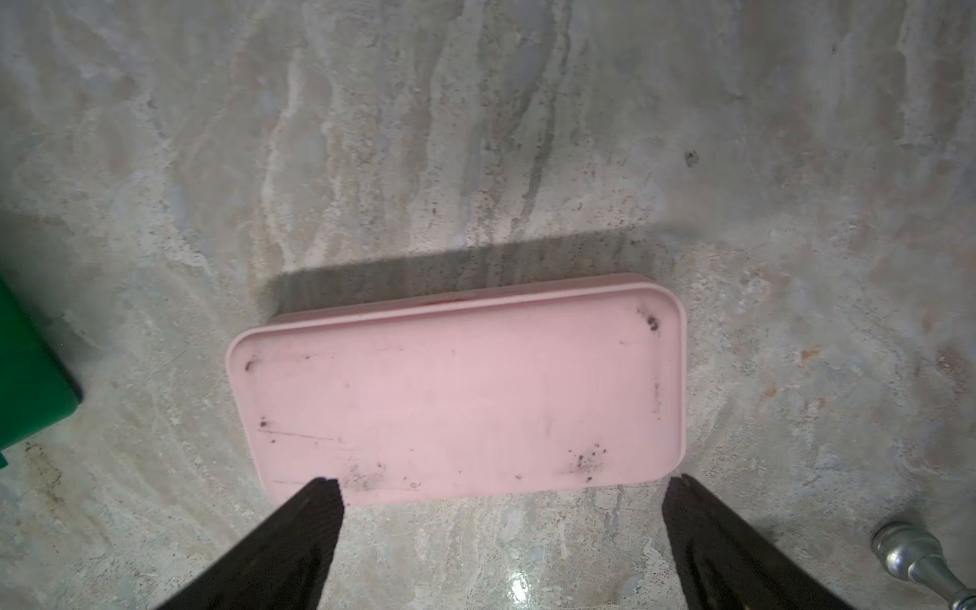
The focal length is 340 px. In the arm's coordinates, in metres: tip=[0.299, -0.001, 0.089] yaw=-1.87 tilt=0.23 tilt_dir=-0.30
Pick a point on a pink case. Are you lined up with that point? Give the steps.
Pink case: at (459, 390)
Spot straight below the gripper: (493, 398)
Error right in the image ≈ -0.015 m
Error up in the image ≈ 0.004 m
Image right, in the arm's axes = (cos(yaw), sin(yaw)) = (cos(-1.87), sin(-1.87)) = (-0.295, -0.956)
Image up, in the arm's axes = (-sin(yaw), cos(yaw)) = (0.956, -0.295)
Move = error right × image right + error up × image up = -0.015 × (-0.295, -0.956) + 0.004 × (0.956, -0.295) = (0.008, 0.013) m
Goal = tip + move = (0.299, -0.001) + (0.008, 0.013) = (0.307, 0.012) m
Length of the move = √(0.008² + 0.013²) = 0.015 m
Lined up (within 0.02 m)? 0.015 < 0.02, so yes
